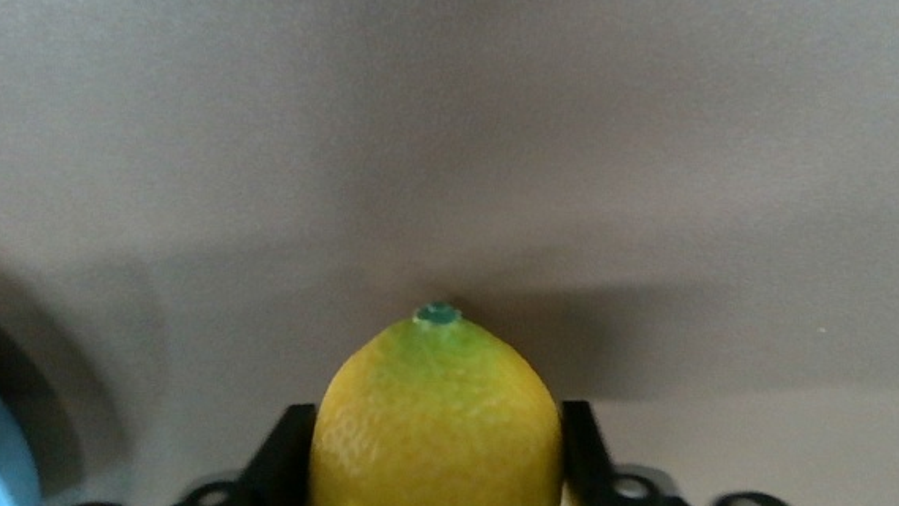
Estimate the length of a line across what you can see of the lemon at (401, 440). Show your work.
Real size ≈ 5.4 cm
Edges: (313, 440), (560, 440)
Size in the image = 560 - 313 = 247 px
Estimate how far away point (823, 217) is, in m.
0.134
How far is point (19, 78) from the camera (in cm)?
14.6
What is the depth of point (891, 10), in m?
0.112
